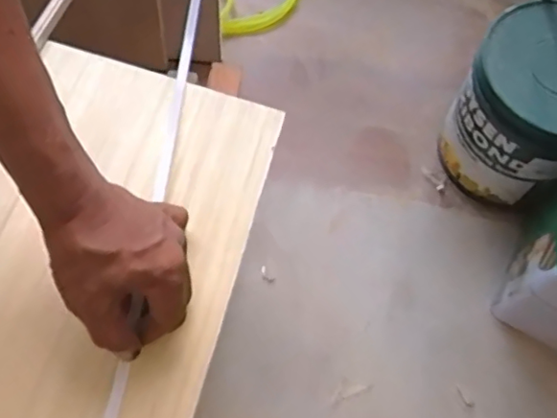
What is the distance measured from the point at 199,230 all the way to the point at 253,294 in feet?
0.82

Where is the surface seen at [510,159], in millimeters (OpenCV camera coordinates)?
(258, -55, 639)

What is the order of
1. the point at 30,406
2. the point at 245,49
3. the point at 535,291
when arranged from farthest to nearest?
the point at 245,49 → the point at 535,291 → the point at 30,406

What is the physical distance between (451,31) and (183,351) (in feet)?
2.12

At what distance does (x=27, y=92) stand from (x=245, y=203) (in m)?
0.21

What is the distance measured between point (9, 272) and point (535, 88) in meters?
0.51

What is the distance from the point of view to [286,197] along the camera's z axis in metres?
0.75

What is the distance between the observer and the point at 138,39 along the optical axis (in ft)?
2.49

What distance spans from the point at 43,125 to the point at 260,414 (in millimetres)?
433

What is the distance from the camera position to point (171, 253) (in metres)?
0.39

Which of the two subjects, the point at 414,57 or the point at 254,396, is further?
the point at 414,57

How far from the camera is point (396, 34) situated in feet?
2.84

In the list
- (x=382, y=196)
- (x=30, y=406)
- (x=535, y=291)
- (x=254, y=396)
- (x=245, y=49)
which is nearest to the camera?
(x=30, y=406)

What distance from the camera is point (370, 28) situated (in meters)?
0.88

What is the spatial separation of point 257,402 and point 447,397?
0.691 ft

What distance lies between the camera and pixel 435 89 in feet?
2.70

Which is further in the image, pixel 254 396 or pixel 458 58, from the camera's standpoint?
pixel 458 58

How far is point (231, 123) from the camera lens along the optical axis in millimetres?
507

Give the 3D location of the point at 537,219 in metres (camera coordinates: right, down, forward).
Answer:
(0.316, 0.012, 0.710)

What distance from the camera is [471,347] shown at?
0.69 m

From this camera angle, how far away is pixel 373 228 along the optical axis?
2.405 feet

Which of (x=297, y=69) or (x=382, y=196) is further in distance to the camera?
(x=297, y=69)

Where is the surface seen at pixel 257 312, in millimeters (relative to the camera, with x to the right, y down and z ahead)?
(-24, 118, 697)
